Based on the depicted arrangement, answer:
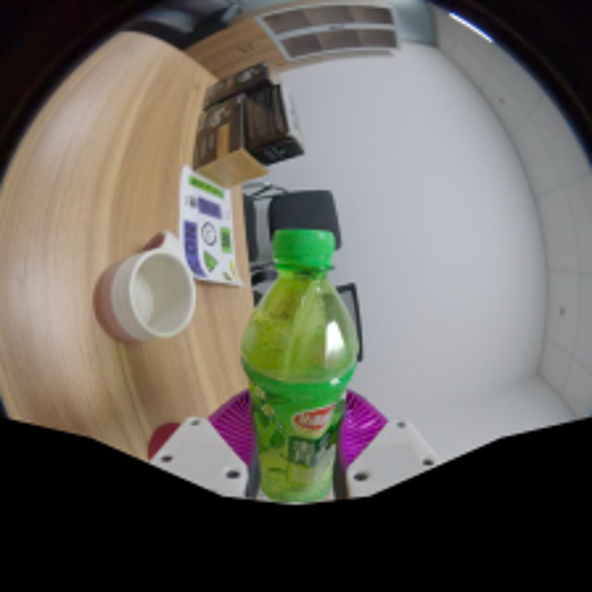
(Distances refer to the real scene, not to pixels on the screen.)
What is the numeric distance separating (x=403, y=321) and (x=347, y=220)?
2.404 feet

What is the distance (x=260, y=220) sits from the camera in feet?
4.853

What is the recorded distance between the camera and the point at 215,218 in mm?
357

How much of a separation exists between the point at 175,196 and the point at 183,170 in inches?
2.06

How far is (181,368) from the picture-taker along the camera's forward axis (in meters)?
0.254

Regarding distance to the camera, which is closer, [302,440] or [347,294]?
[302,440]

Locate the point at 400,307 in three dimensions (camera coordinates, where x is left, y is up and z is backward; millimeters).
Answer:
(-651, -83, -1361)

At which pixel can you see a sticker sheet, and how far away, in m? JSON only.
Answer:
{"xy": [212, 225], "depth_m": 0.348}

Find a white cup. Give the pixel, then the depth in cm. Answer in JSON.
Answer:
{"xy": [149, 289], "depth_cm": 20.7}

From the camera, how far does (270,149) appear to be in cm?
28.6

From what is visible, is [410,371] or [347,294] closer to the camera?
[347,294]

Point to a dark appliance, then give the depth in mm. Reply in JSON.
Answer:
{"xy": [260, 112], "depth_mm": 265}

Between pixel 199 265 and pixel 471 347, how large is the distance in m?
1.684

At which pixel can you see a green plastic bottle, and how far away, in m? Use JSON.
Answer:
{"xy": [299, 371], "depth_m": 0.086}

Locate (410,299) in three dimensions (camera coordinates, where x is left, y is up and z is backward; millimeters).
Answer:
(-717, -33, -1337)

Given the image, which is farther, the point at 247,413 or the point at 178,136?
the point at 178,136

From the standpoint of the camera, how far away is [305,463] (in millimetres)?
100

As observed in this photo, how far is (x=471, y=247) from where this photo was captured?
1171 mm

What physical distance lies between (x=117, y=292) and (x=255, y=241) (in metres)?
1.177

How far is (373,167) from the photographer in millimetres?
1298

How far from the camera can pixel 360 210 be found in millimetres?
1364

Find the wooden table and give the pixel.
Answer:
[107, 159]
